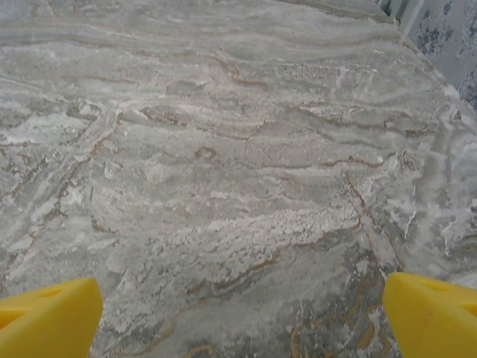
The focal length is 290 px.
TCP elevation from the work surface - 6 cm
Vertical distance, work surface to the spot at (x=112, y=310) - 0 cm
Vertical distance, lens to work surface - 15 cm
